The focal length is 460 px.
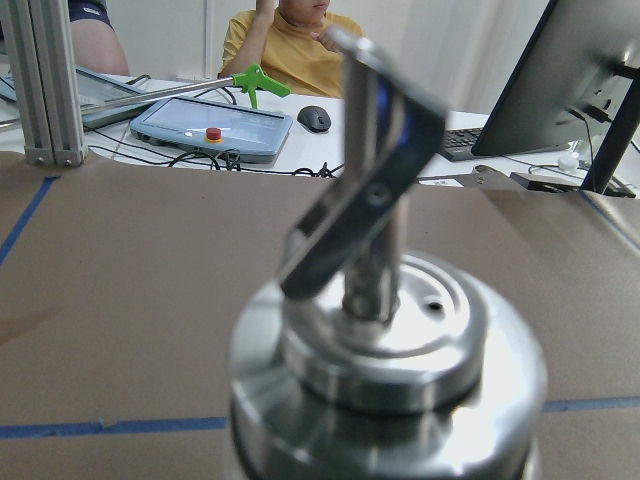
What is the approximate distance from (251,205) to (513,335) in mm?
476

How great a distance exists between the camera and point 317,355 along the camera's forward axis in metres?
0.136

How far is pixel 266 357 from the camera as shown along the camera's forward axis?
148 millimetres

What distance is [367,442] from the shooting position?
0.410 feet

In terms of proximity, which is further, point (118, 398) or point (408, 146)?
point (118, 398)

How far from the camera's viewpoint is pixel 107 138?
0.899m

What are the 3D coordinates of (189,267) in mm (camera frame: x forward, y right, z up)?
(478, -136, -30)

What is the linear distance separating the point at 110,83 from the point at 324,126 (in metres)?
0.505

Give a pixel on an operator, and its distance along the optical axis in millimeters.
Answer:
[300,40], 1432 millimeters

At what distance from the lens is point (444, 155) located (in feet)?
3.574

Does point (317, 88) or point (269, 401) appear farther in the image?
point (317, 88)

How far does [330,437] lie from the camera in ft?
0.415

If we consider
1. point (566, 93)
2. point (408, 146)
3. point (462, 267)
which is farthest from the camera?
point (566, 93)

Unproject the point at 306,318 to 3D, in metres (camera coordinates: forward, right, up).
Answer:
(0.146, -0.005, -0.025)

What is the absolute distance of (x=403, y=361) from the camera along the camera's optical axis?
130 millimetres

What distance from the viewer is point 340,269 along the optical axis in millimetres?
132

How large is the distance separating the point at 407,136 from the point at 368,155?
1.3 cm

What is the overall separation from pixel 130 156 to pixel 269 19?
77.8 centimetres
